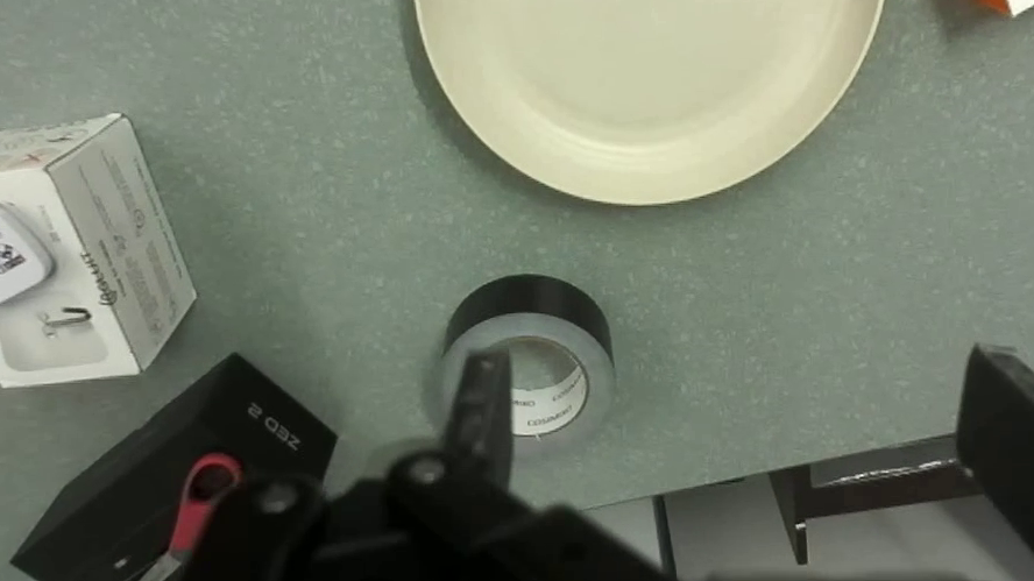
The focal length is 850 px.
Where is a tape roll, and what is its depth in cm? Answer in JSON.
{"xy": [531, 314], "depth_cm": 53.1}
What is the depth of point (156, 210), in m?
0.54
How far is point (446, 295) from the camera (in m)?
0.58
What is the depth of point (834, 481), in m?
0.71
